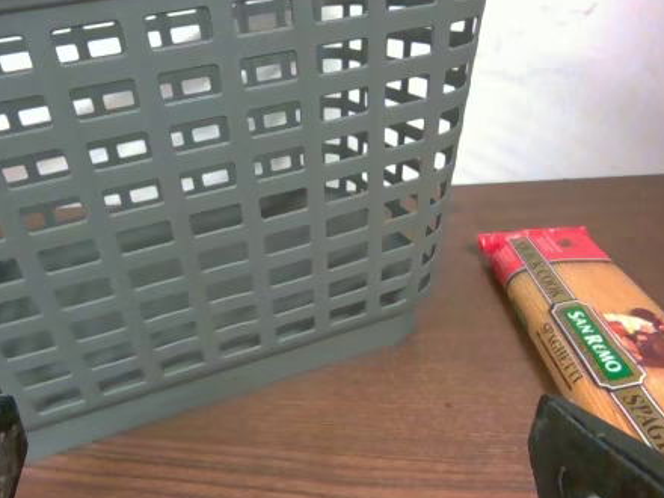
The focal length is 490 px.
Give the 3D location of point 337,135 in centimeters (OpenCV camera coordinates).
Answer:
(0.2, -5.7, 24.7)

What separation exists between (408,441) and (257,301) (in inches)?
4.79

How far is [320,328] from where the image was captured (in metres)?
0.33

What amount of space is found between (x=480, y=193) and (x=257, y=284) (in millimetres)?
385

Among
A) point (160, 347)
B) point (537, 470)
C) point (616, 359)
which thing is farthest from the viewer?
point (616, 359)

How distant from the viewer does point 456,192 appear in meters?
0.60

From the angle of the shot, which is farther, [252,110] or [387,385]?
[387,385]

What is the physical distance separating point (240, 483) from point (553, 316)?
230 mm

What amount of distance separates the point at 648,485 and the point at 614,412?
0.24m

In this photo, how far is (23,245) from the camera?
209mm

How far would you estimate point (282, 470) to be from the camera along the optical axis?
282mm

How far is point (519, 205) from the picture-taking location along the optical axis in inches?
21.88

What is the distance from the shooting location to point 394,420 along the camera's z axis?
0.31 m

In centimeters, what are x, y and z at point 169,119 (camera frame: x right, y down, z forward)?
(-7.0, -5.6, 20.5)

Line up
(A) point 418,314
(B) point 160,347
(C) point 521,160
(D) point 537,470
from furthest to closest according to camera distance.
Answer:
1. (C) point 521,160
2. (A) point 418,314
3. (B) point 160,347
4. (D) point 537,470

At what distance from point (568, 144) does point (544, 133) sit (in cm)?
3.2

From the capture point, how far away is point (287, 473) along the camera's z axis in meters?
0.28

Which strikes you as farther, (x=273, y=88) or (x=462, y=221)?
(x=462, y=221)

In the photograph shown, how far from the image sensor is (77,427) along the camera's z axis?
0.944 feet

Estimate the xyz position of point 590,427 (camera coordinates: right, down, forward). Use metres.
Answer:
(0.038, 0.027, 0.077)

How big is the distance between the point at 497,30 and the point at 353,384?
40.3 centimetres

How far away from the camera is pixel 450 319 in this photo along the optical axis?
392 mm

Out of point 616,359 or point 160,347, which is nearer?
point 160,347
